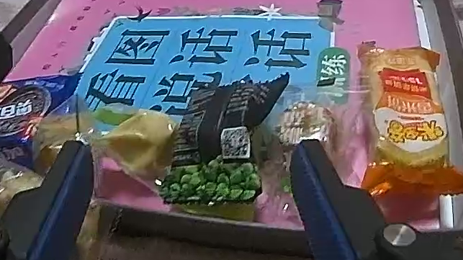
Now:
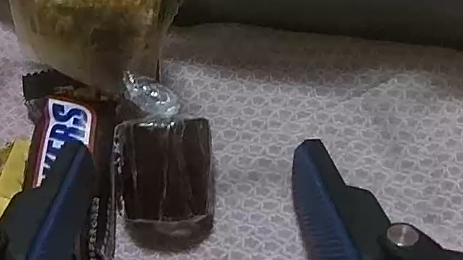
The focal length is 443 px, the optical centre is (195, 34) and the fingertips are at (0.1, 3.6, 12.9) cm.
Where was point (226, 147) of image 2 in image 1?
out of view
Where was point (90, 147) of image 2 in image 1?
out of view
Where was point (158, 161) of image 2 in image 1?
out of view
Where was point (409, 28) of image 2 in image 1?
[294, 248]
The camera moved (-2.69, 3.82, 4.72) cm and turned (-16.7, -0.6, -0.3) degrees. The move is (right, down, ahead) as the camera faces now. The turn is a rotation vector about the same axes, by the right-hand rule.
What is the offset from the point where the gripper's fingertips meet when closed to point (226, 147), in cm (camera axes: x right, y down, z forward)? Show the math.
Match in image 1: out of view, so can't triangulate
Estimated depth: about 13.3 cm
Right of the camera = (x - centre x) * depth / focal length = (226 - 195) * 13.3 / 443 = 0.9 cm
Down from the camera = (y - centre y) * depth / focal length = (147 - 34) * 13.3 / 443 = 3.4 cm
From the fingertips = (right, down, depth) - fingertips = (0.9, 3.4, 13.3) - (0.1, 3.6, 12.9) = (0.8, -0.2, 0.4) cm
Between the fingers? yes
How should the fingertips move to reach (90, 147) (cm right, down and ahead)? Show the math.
Match in image 1: out of view, so can't triangulate
Estimated depth: about 13.0 cm
Right of the camera: about -3.2 cm
Down from the camera: about 3.5 cm
From the fingertips = (right, down, depth) - fingertips = (-3.2, 3.5, 13.0) - (0.1, 3.6, 12.9) = (-3.3, -0.1, 0.1) cm
Between the fingers? maybe
